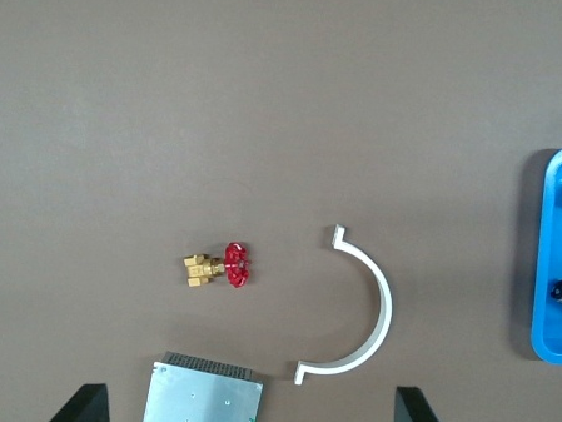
**Question:** Estimate how far from the lens point column 419, row 10 is. Report lengths in centimetres. Roughly is fine. Format: JSON
**Answer:** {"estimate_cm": 57}

**Question:** What is the depth value of point column 537, row 298 in centimetres? Roughly is fine. Format: JSON
**Answer:** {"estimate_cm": 57}

**Question:** Estimate depth: point column 263, row 4. Report lengths in centimetres. Roughly is fine. Format: JSON
**Answer:** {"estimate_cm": 57}

**Question:** How far does point column 25, row 38 lie from the point of view of this shot in centimetres? Roughly is fine. Format: JSON
**Answer:** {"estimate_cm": 57}

**Question:** Depth reading at point column 79, row 38 in centimetres? Roughly is fine. Format: JSON
**Answer:** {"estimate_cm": 57}

**Question:** Let me know the depth of point column 252, row 292. Report lengths in centimetres. Roughly is fine. Format: JSON
**Answer:** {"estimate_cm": 59}

